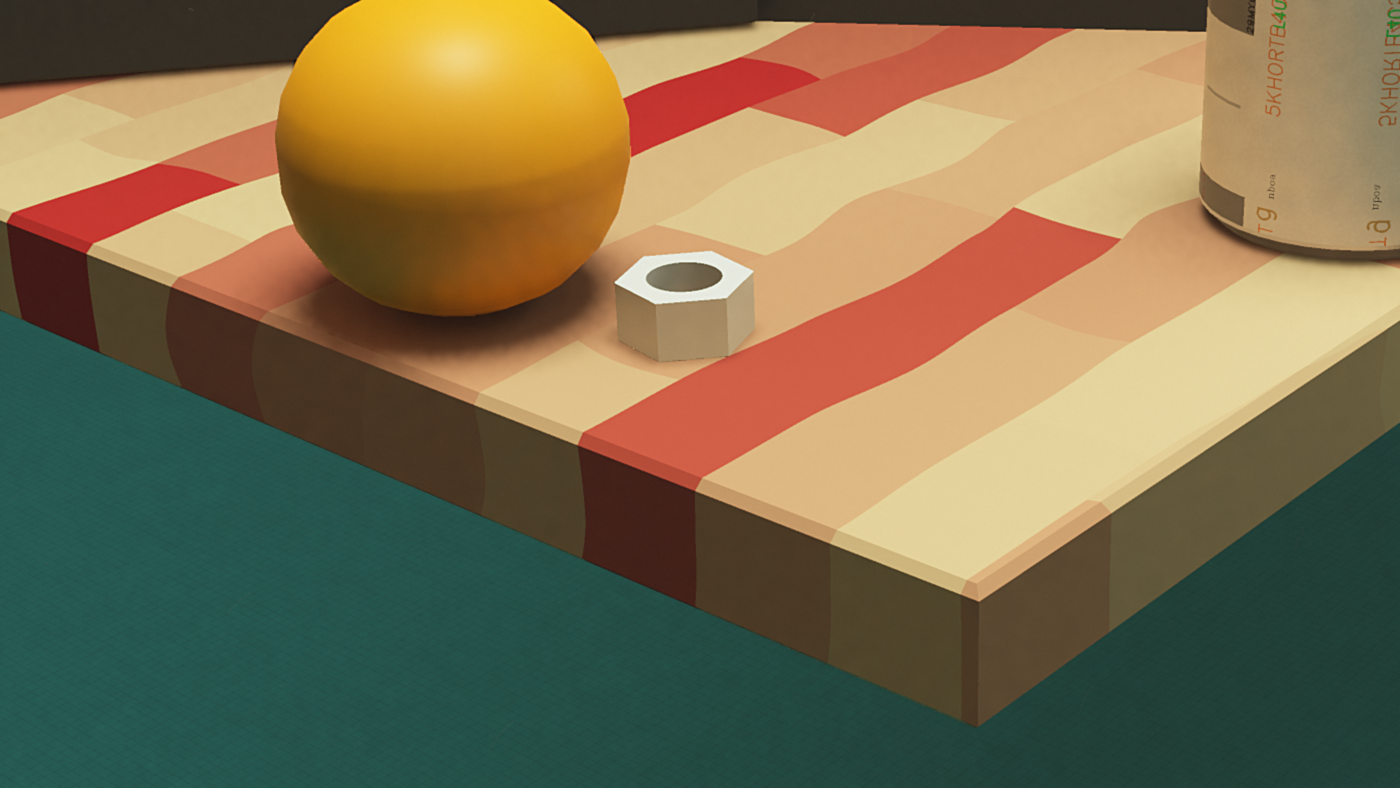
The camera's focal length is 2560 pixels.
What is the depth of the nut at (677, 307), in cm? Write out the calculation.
True size ≈ 2.9 cm
Opposite edges: (616, 312), (753, 301)
Size in the image = sqrt((753 - 616)^2 + (312 - 301)^2) = 137 px
Distance from the camera = focal length * true size / size in the image = 2560 * 2.9 / 137 = 54.2 cm
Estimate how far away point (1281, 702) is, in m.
1.83
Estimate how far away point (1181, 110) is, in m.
0.66
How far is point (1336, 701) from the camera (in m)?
1.83
